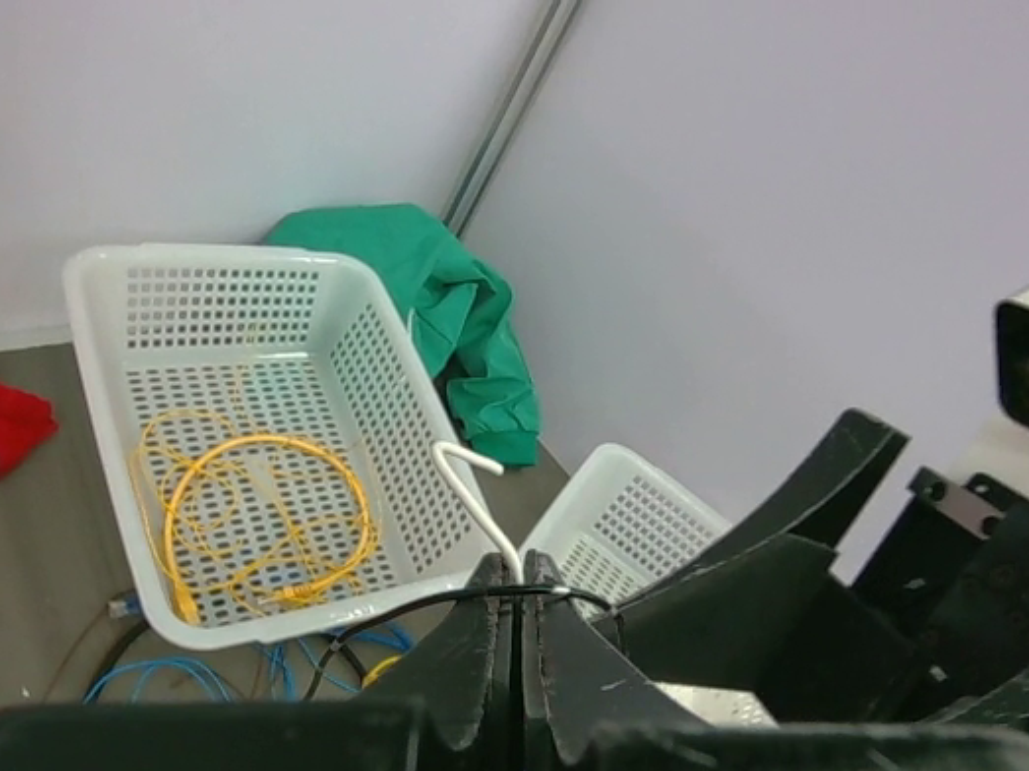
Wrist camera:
width of the white basket at 174,323? [millimeters]
272 mm

Please determine how far apart the green cloth at 453,296 and the white basket at 174,323 are. [millimeters]
280 mm

